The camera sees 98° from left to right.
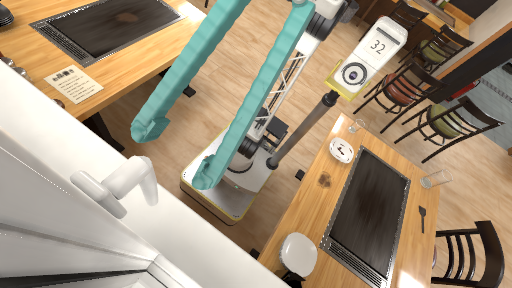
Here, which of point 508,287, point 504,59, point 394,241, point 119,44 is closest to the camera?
point 394,241

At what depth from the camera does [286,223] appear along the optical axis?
1091 mm

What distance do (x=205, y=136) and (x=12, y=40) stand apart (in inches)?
49.21

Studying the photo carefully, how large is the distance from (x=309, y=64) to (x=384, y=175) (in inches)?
76.85

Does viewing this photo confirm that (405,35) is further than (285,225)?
No

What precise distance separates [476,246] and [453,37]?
2.450 m

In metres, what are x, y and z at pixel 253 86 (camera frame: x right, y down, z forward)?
(-0.003, -0.072, 0.279)

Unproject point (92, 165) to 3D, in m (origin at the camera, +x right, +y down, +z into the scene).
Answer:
(-0.429, 0.056, 0.586)

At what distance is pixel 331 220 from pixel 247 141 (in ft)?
1.978

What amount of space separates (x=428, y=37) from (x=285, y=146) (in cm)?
401.2

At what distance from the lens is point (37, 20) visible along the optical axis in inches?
47.85

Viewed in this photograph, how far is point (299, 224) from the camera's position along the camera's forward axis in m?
1.108

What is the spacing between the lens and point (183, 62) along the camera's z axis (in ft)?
0.956

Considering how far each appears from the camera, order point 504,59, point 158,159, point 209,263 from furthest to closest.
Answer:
1. point 504,59
2. point 158,159
3. point 209,263

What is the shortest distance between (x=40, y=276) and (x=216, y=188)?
1445mm

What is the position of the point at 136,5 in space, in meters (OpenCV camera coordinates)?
(-0.802, -0.930, 1.498)

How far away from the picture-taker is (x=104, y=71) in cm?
118.9

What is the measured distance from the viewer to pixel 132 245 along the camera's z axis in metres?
0.222

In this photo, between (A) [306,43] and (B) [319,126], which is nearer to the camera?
(A) [306,43]

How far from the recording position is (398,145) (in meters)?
2.696

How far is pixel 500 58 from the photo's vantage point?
2.680 metres

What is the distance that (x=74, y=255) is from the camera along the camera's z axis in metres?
0.123

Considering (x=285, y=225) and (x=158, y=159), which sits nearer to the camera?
(x=285, y=225)
